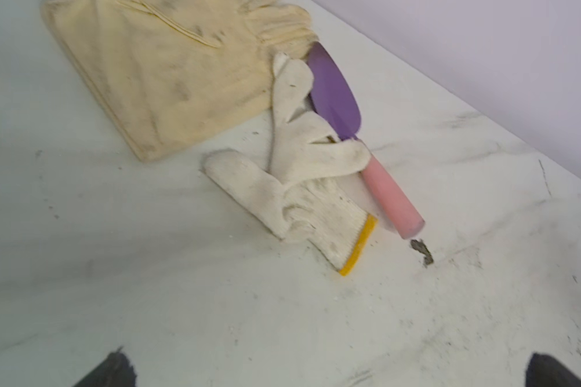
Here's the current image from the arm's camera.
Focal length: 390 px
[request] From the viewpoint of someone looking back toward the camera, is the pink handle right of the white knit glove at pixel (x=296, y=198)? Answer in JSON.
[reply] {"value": "no"}
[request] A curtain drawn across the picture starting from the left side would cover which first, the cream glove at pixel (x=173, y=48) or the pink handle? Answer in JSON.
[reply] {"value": "the cream glove"}
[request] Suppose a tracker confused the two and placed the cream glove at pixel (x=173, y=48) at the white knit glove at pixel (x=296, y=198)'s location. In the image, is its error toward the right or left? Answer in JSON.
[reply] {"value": "right"}
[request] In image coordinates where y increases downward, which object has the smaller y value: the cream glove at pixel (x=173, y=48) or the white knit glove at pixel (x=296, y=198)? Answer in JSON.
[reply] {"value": "the cream glove"}
